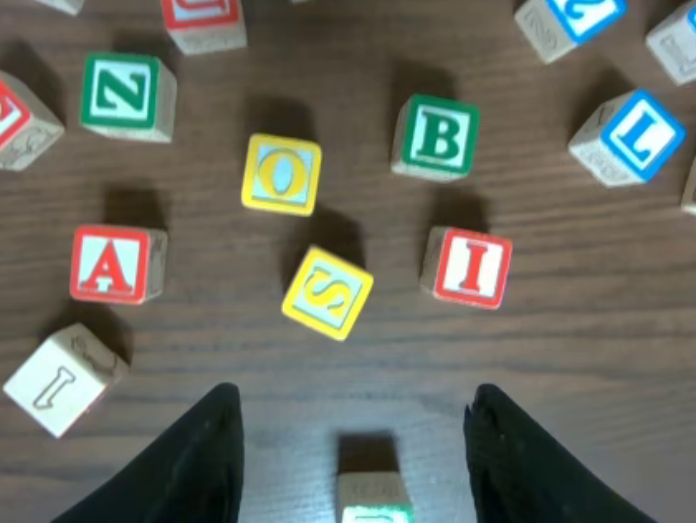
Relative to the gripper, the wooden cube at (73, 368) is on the left.
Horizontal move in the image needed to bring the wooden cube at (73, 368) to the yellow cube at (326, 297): right.
